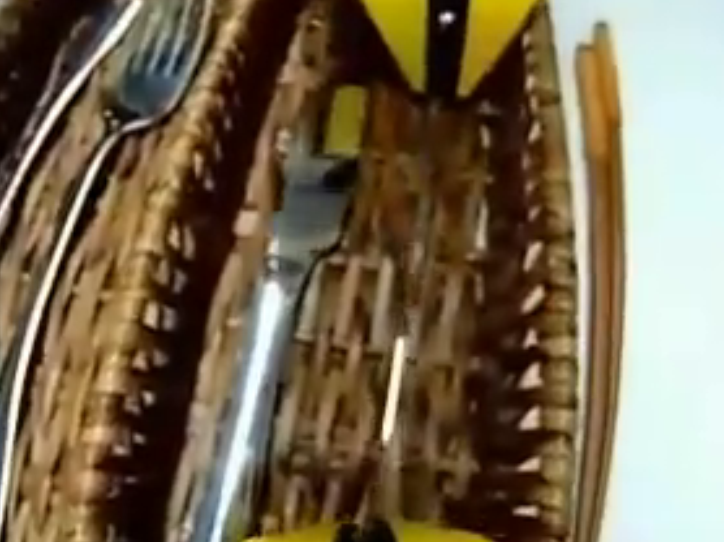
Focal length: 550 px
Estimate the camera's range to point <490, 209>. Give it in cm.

It's roughly 16 cm from the lens.

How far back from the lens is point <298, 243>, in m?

It's 0.15 m away.

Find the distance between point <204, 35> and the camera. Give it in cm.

That's 18 cm.

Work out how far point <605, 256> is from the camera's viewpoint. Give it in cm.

Maybe 17 cm.

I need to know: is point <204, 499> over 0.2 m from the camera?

No.

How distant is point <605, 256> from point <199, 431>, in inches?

That's roughly 5 in.

